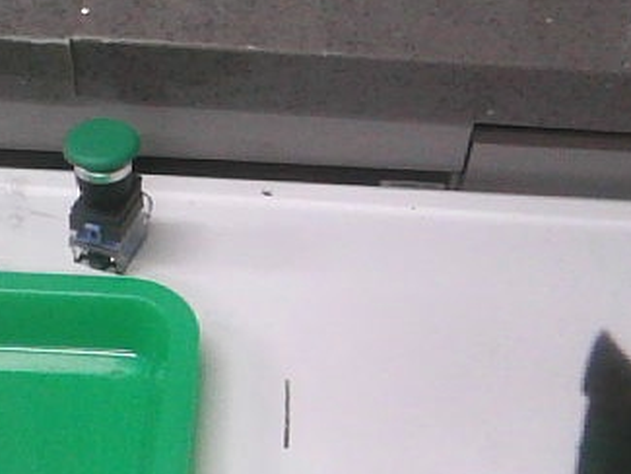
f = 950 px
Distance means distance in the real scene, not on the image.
If I drew a straight line from point (325, 449) to point (243, 290), how long would it be?
Answer: Roughly 10.3 cm.
Looking at this photo, what's the depth of point (426, 438)?
Answer: Point (426, 438) sits about 44.6 cm away.
Kindly provide the distance between point (426, 438) and point (532, 20).
Answer: I get 24.7 cm.
How far is it from point (16, 103) over to point (614, 179)?
Answer: It comes to 35.2 cm.
Point (243, 290): less than 80 cm from camera?
Answer: Yes
What depth does the camera see point (532, 20) at?
Answer: Close to 54.8 cm.
In this photo, does point (350, 459) lie less than 94 cm from the point the shot was taken from?
Answer: Yes
